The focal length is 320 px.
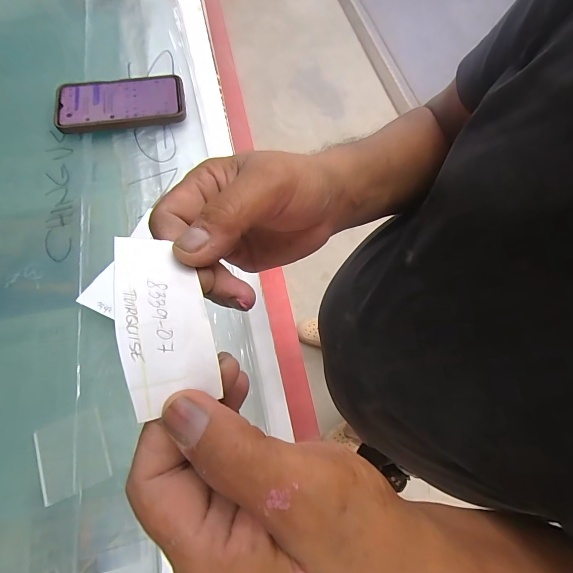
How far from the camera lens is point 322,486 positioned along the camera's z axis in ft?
0.37

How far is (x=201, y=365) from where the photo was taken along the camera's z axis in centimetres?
13.8

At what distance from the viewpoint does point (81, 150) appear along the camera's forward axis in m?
0.41

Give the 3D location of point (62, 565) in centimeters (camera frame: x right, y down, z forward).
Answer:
(-20.1, 25.0, 28.8)

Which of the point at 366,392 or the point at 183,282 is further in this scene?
the point at 366,392

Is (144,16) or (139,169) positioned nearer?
(139,169)

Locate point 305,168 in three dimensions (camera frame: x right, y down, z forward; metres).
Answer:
(0.011, -0.065, 0.178)

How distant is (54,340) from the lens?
35.0 cm

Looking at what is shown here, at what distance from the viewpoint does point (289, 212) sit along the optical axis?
0.17 m

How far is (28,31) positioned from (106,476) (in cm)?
68.1

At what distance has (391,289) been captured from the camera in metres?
0.28

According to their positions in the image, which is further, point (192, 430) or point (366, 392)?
point (366, 392)

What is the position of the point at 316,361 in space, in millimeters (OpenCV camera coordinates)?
(135, 337, 1440)

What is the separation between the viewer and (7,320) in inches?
14.03

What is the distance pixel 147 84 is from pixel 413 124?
1.164 ft

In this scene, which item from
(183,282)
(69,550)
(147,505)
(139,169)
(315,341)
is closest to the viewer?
(147,505)

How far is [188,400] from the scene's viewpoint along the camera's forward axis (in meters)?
0.12

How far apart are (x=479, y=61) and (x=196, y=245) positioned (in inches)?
11.26

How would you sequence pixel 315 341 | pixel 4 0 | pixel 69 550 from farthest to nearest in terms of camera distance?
pixel 315 341
pixel 4 0
pixel 69 550

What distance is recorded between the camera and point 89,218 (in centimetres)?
38.8

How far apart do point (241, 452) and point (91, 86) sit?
1.675 ft

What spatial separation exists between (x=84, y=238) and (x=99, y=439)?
0.23 m

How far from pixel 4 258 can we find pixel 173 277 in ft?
1.15
